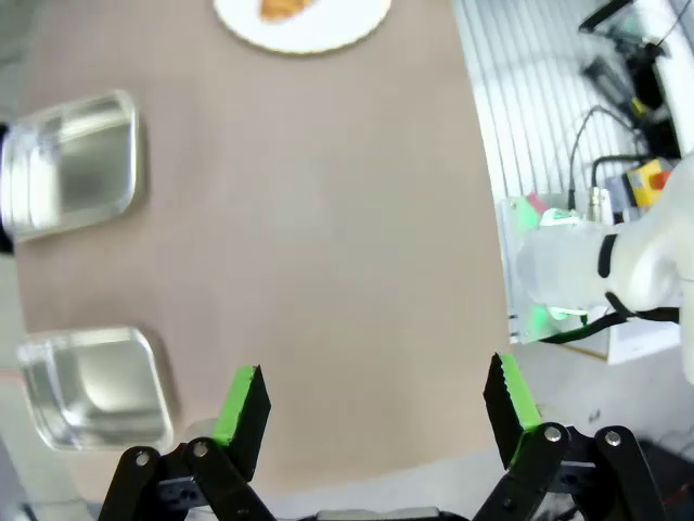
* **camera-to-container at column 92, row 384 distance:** 38.1 centimeters
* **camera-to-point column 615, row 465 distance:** 7.1 centimeters
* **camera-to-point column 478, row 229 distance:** 44.6 centimeters
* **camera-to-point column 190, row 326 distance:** 40.0 centimeters
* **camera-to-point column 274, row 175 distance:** 41.1 centimeters
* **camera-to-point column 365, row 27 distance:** 40.8 centimeters
